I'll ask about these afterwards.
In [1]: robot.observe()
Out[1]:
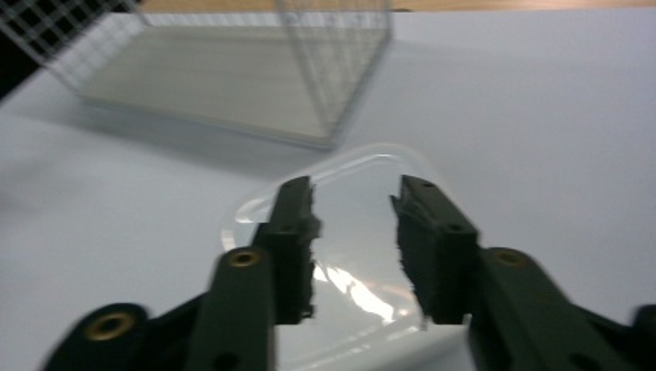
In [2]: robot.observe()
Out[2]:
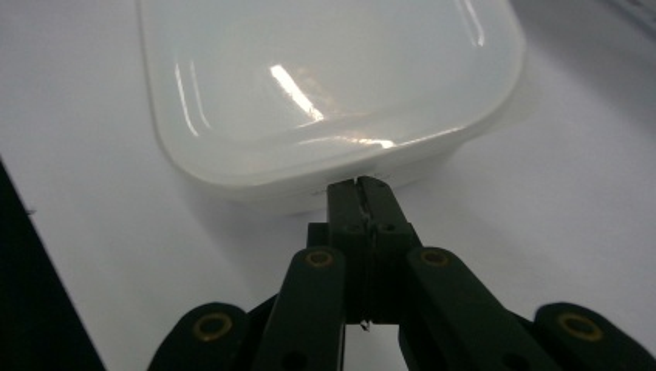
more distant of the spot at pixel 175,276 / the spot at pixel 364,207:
The spot at pixel 175,276
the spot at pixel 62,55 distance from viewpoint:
19 centimeters
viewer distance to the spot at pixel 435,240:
14 centimeters
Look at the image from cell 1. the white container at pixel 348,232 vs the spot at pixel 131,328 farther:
The white container at pixel 348,232
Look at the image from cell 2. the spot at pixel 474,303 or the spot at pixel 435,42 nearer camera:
The spot at pixel 474,303
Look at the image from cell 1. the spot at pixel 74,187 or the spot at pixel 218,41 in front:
The spot at pixel 74,187
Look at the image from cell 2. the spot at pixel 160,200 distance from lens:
16 centimeters
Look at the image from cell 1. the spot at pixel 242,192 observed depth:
28 centimeters
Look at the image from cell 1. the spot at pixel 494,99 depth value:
27 centimeters
